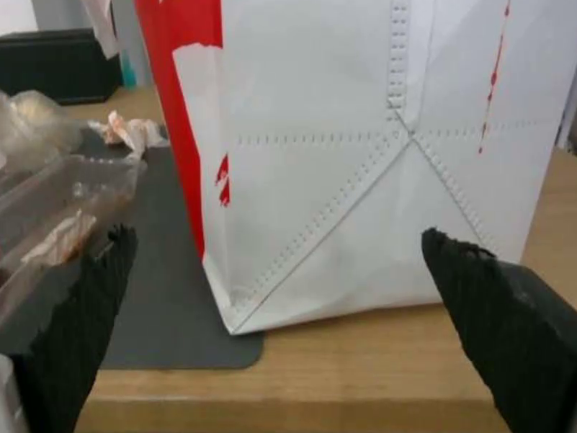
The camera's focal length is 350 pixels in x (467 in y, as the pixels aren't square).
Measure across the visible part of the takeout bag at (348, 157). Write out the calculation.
Real span ≈ 23.3 cm
Opposite edges: (176, 157), (549, 157)
Apparent span = 549 - 176 = 373 px
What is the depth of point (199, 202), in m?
0.229
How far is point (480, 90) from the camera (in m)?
0.188
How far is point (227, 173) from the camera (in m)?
0.201
